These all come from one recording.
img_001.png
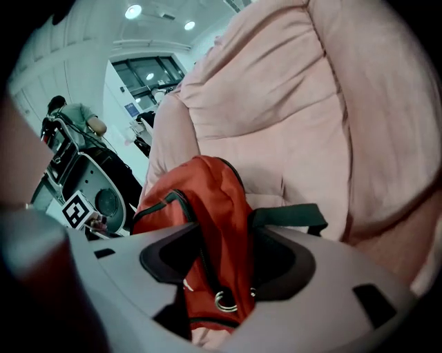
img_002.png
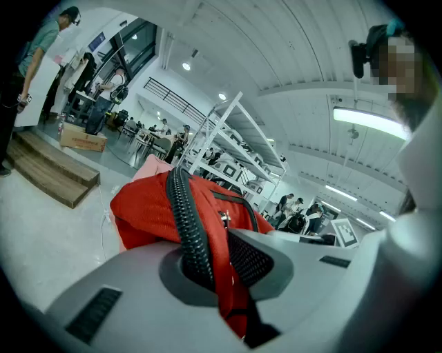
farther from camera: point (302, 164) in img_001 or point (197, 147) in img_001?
point (197, 147) in img_001

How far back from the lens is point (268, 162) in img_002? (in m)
2.474 meters

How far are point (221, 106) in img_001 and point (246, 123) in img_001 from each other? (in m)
0.062 meters

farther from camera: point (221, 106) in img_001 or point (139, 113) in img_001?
point (139, 113) in img_001

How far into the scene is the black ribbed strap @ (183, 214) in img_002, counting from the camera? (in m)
0.079 meters

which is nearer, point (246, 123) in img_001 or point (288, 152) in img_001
point (288, 152) in img_001

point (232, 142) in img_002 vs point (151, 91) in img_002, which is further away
point (151, 91) in img_002

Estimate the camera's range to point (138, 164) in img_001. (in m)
1.967 meters

